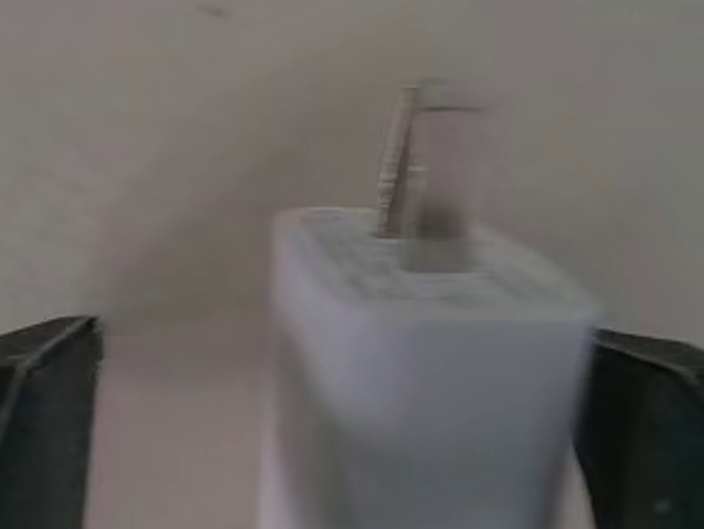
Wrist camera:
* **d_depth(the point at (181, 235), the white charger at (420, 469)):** 0.03 m
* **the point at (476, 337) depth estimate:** 0.08 m
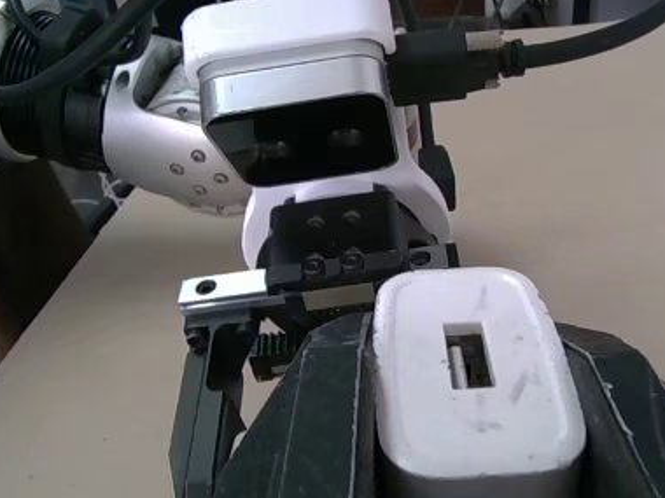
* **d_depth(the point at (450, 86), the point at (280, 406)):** 0.09 m
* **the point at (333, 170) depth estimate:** 0.17 m
